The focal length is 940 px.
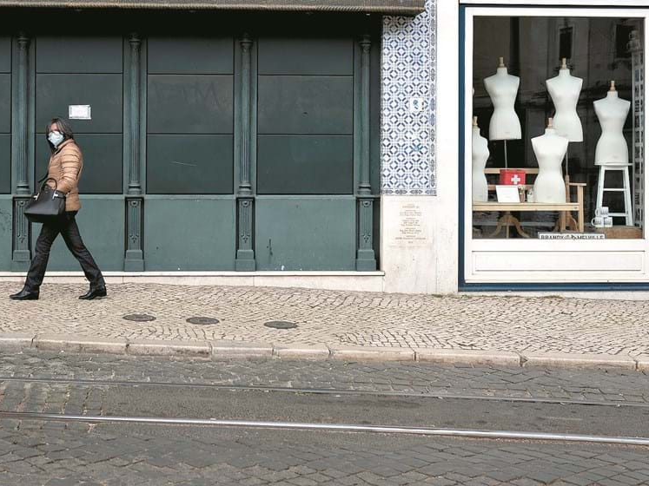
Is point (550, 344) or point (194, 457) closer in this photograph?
point (194, 457)

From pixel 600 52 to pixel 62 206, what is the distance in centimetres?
739

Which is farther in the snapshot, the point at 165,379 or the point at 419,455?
the point at 165,379

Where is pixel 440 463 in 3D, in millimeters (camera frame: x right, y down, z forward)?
(626, 1198, 5087)

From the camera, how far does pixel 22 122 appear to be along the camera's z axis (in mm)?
11830

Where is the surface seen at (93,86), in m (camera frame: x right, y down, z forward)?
(-2.94, -2.00, 11.91)

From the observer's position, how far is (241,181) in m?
12.0

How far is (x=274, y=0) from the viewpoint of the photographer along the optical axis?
11519mm

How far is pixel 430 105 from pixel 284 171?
2.06 metres

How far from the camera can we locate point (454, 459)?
5.19 m

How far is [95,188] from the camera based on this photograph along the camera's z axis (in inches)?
468

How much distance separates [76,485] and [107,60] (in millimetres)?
8294

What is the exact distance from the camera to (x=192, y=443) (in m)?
5.35

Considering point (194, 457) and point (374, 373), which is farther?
point (374, 373)

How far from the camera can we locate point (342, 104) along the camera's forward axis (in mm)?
12135

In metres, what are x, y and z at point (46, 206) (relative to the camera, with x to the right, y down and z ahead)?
(-2.95, -0.38, 9.91)

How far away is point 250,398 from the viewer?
653 centimetres

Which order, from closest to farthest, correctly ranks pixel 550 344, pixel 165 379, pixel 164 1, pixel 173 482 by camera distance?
pixel 173 482
pixel 165 379
pixel 550 344
pixel 164 1

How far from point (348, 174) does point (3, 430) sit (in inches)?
288

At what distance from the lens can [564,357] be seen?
8.08m

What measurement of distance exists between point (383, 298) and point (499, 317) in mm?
1699

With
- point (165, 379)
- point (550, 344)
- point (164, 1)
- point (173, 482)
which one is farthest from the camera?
point (164, 1)

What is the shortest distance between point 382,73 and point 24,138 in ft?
15.2
